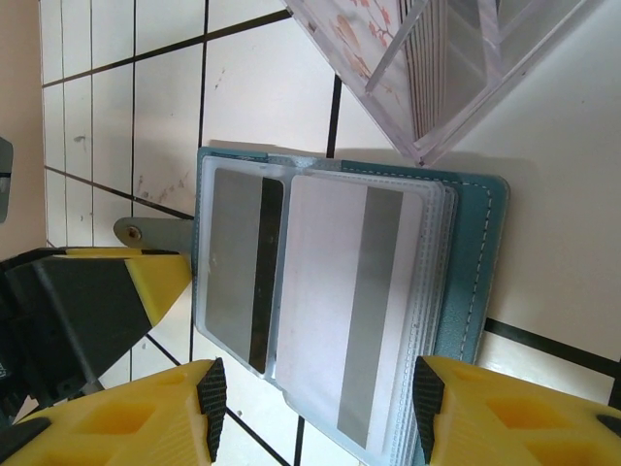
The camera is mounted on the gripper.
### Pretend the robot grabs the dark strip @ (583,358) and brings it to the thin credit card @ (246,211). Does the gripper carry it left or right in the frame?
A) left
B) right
A)

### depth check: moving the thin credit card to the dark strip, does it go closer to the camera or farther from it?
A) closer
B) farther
A)

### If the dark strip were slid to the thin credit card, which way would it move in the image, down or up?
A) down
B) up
B)

